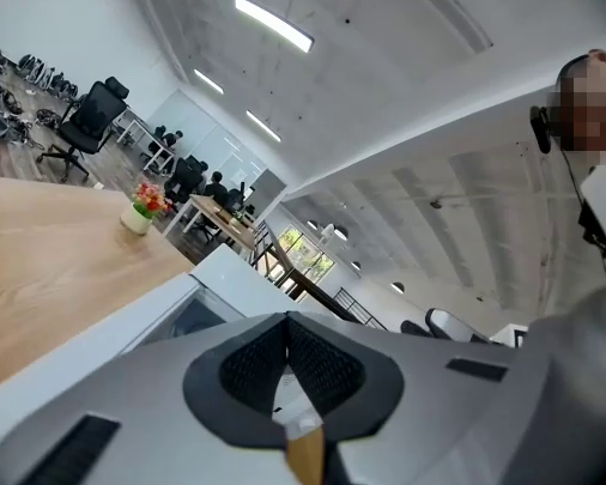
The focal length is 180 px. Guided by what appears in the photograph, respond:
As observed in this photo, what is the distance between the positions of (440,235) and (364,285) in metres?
3.54

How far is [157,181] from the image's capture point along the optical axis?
3.11 m

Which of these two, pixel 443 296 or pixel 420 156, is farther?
pixel 443 296

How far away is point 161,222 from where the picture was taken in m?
2.23

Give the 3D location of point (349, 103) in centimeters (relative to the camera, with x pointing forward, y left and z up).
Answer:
(266.2, -89.0, 244.2)

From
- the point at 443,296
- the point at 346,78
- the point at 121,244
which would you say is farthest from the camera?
the point at 443,296

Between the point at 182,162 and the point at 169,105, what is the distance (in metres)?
3.65

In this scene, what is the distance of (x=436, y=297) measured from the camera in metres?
5.30

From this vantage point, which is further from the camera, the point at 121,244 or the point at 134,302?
the point at 121,244

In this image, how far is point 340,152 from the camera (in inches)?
161.66

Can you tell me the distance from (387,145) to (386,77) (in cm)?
162.8

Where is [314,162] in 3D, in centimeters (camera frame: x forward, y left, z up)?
(515.6, -38.2, 242.1)

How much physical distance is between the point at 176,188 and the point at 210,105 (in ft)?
11.64

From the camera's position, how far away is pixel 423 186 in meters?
3.07

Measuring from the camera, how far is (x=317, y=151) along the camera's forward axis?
473.0 cm

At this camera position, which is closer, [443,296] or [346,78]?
[346,78]

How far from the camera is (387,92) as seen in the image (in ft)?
6.62

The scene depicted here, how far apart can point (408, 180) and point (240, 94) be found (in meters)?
5.09

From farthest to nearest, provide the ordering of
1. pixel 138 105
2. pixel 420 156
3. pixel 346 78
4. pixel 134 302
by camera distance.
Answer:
pixel 138 105 → pixel 346 78 → pixel 420 156 → pixel 134 302

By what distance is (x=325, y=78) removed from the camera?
243.9 cm

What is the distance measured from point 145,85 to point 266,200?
485.5 centimetres

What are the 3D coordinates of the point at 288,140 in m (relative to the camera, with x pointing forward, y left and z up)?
(4.895, 0.402, 3.054)

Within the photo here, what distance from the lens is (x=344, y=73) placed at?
214.6 cm
